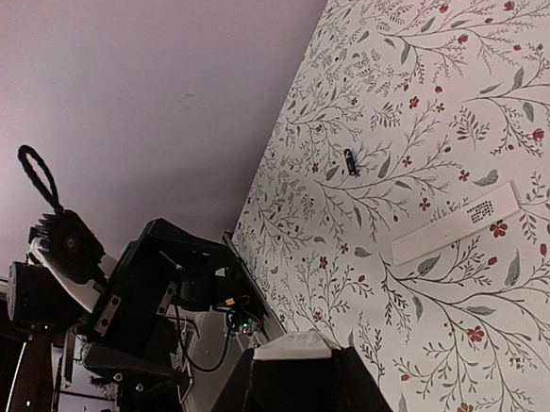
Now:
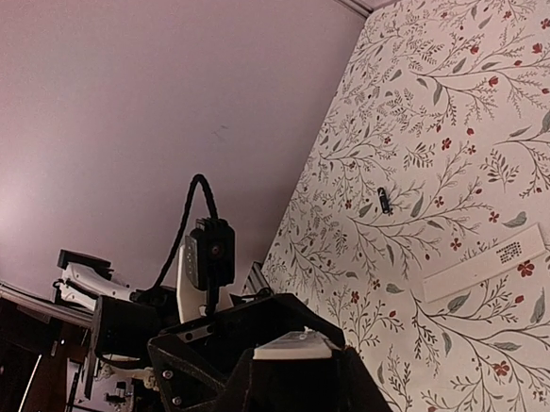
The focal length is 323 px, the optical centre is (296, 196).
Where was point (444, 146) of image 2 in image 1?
[412, 105]
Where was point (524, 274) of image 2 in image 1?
[496, 235]
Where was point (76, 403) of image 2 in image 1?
[63, 388]
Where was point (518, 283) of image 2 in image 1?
[491, 244]
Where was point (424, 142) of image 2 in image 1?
[391, 102]
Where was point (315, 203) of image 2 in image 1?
[282, 168]
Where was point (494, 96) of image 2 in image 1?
[464, 54]
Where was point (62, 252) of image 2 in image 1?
[31, 229]
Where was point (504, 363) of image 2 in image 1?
[478, 328]
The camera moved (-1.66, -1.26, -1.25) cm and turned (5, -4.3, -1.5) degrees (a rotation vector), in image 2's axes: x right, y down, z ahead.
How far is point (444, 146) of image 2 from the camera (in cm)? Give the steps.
Same point in image 1: (412, 105)
Lens distortion: too large to triangulate
Depth ≈ 38.6 cm
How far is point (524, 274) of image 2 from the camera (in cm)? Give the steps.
Same point in image 1: (496, 235)
Lens distortion: too large to triangulate
Depth ≈ 24.2 cm
